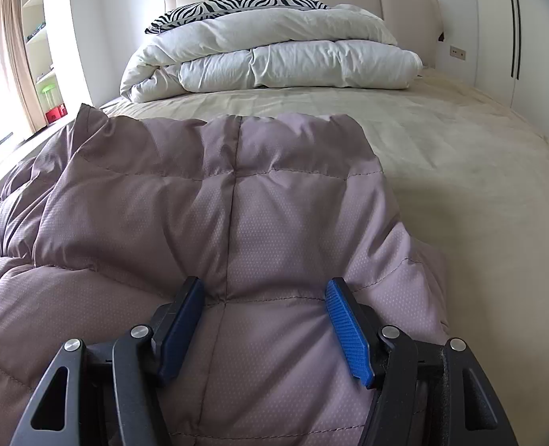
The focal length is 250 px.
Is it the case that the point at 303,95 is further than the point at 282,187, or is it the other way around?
the point at 303,95

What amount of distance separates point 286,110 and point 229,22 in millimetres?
384

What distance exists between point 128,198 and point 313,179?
0.112m

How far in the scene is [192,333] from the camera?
91mm

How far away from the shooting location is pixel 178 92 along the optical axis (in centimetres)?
68.9

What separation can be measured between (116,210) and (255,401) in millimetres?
117

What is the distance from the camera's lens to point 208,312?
0.374 ft

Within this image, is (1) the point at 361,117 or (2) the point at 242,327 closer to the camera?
(2) the point at 242,327

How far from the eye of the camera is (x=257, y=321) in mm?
110

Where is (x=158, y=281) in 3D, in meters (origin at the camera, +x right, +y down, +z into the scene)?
(-0.059, 0.030, 0.114)

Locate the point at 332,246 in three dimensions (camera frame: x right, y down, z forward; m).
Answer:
(0.032, 0.013, 0.132)

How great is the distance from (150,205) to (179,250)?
0.100 feet

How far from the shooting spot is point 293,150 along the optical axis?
0.527 ft

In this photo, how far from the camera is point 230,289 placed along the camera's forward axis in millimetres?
121

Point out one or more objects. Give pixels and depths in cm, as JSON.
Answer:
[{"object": "folded white duvet", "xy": [272, 58], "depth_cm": 55.8}]

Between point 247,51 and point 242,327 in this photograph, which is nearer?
point 242,327

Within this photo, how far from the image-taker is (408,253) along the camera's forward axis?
115 mm

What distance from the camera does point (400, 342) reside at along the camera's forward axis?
67 millimetres
